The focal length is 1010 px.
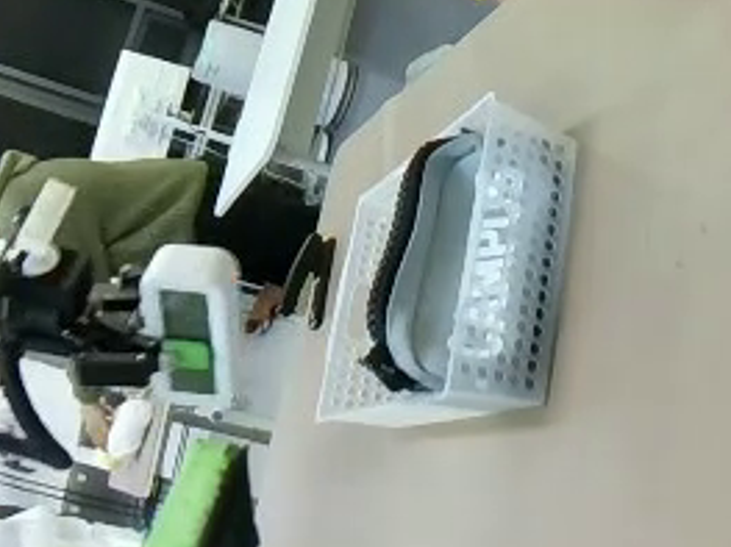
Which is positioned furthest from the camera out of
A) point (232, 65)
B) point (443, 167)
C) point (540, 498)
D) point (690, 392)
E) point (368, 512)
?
point (232, 65)

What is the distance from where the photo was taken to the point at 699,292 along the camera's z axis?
508 mm

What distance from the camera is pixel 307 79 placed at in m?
2.153

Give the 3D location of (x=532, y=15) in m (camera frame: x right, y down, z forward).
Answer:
(0.142, -0.221, 0.827)

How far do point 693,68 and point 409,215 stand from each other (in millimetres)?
221

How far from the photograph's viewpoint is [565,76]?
2.402 feet

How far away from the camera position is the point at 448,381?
62.0cm

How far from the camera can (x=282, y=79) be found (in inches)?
86.38

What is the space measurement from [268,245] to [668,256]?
2071 mm

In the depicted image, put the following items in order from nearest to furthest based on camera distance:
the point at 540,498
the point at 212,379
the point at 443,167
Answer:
the point at 540,498 → the point at 443,167 → the point at 212,379

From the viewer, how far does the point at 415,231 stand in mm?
677

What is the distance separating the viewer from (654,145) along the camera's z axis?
585 millimetres

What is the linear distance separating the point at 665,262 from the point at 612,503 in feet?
0.455

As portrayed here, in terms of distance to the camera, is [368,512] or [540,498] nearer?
[540,498]

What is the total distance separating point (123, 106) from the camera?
538.4cm

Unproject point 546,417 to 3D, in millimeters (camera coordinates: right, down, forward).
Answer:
(114, 94, 631)

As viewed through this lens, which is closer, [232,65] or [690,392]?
[690,392]

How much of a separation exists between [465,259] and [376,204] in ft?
0.855

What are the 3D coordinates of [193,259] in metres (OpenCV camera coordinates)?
(-0.137, -0.010, 0.787)

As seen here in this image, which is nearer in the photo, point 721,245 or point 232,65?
point 721,245

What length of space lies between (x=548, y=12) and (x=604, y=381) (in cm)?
35.7

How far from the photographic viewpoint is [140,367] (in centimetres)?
77.9

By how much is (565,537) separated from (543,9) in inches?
17.57
